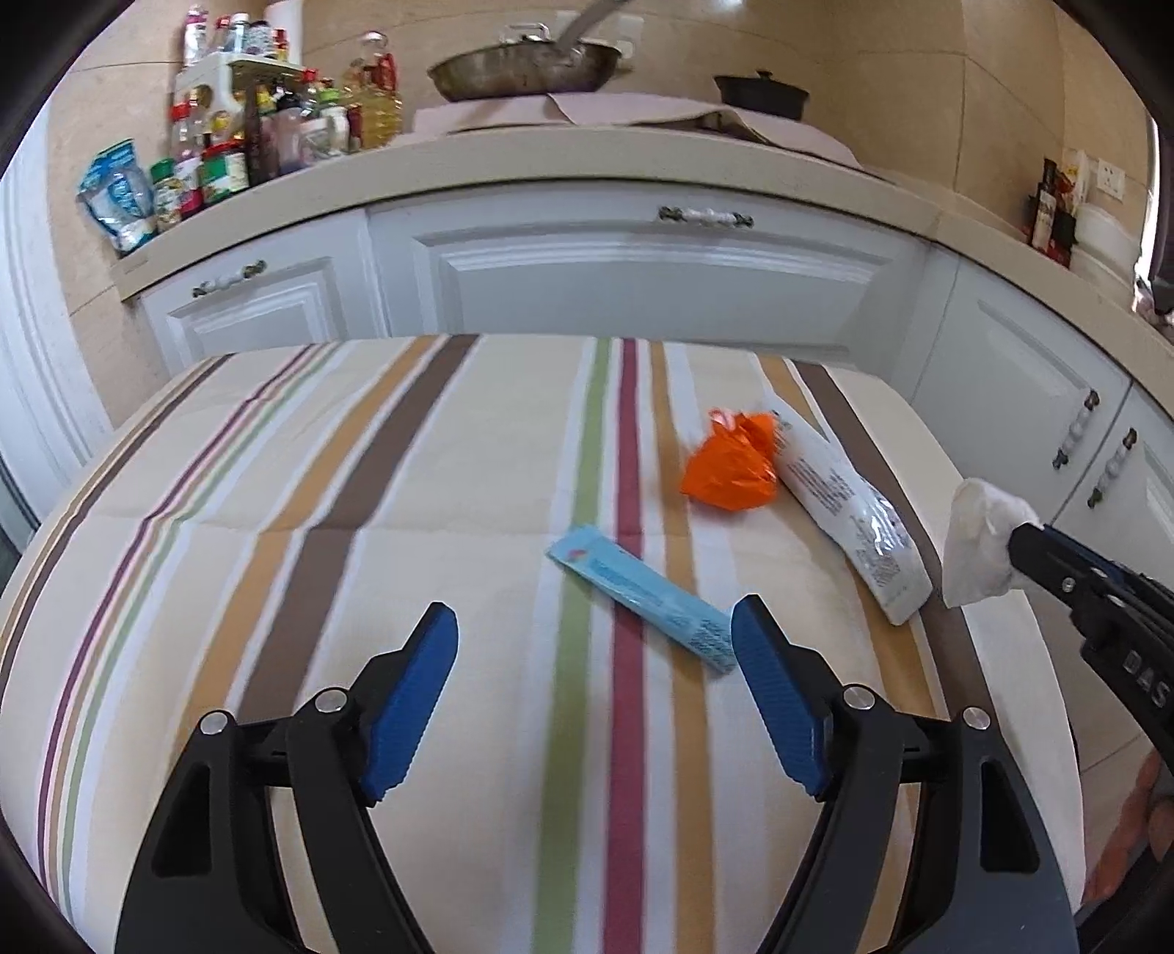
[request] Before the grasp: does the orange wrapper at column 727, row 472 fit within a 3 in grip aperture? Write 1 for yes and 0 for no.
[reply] 1
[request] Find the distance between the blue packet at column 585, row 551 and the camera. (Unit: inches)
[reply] Roughly 7.1 in.
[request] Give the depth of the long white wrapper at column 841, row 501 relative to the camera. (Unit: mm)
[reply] Roughly 183 mm.
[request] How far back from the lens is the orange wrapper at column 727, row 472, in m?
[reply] Roughly 0.186 m.
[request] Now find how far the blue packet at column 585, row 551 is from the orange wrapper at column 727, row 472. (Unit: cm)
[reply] Roughly 6.9 cm.
